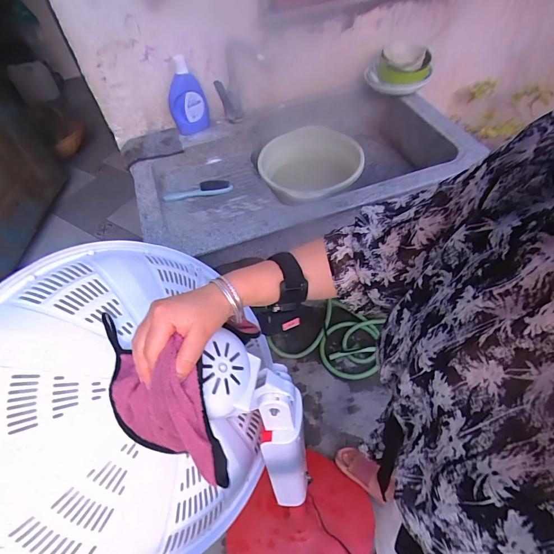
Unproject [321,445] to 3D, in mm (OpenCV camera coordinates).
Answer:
(154, 582, 1247)

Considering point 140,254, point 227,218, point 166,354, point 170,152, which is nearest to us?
point 166,354

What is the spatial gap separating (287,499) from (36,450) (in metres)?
0.466

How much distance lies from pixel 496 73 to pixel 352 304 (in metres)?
1.227

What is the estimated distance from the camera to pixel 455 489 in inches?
10.37

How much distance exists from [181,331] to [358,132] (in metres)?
1.097

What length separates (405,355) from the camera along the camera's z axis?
0.369 meters

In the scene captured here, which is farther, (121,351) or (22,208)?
(22,208)

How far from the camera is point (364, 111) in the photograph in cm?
119.4

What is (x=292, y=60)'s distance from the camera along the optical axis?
105.3cm

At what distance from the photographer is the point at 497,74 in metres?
1.228

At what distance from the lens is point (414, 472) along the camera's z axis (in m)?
0.330

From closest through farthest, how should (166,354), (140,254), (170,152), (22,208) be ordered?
(166,354) → (140,254) → (170,152) → (22,208)

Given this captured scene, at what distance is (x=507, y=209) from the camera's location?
0.276 meters

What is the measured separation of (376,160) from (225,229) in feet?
1.933

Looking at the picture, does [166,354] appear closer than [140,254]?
Yes

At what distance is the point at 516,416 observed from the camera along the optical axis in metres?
0.252

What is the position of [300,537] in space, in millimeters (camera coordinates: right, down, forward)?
(70, 763, 1057)

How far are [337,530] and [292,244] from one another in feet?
2.884

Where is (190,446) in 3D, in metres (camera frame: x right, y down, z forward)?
(-0.084, 0.165, 0.351)

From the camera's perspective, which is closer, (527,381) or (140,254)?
(527,381)

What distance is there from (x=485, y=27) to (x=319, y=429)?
4.664 feet

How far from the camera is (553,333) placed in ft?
0.759
